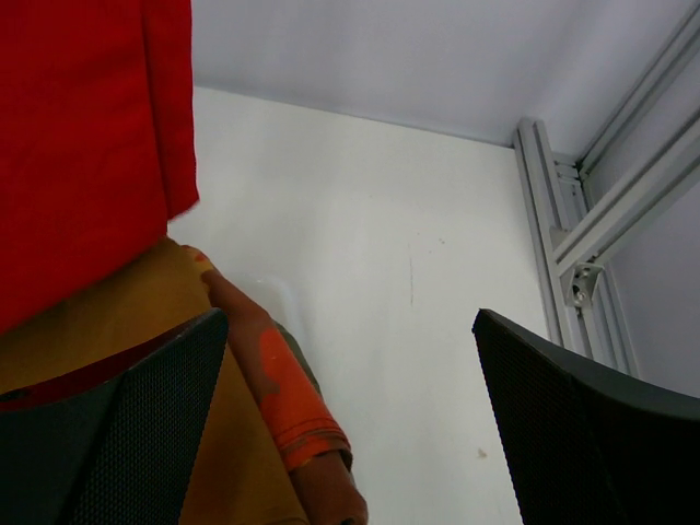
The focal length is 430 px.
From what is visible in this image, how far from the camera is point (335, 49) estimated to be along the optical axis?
0.647 m

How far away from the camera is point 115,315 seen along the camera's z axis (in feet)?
0.784

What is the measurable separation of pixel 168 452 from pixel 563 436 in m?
0.090

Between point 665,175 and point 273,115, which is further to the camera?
point 273,115

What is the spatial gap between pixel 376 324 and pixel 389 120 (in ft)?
1.302

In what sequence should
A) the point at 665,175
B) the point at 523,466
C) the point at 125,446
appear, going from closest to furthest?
the point at 125,446
the point at 523,466
the point at 665,175

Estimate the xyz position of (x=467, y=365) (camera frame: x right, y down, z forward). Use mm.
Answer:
(130, 116, 492)

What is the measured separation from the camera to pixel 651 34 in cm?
58.1

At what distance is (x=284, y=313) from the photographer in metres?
0.498

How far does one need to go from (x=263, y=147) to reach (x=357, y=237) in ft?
0.700

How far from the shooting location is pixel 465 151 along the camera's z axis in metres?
0.706

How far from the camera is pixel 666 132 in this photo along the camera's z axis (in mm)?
382

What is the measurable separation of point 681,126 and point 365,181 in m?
0.379

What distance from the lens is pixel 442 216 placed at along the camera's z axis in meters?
0.618

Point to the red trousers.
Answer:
[88,141]

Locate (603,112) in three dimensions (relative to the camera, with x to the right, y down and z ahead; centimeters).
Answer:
(40.1, -24.8, 68.4)

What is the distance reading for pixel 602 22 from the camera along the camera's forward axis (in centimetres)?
57.6

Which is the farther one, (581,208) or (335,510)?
(581,208)
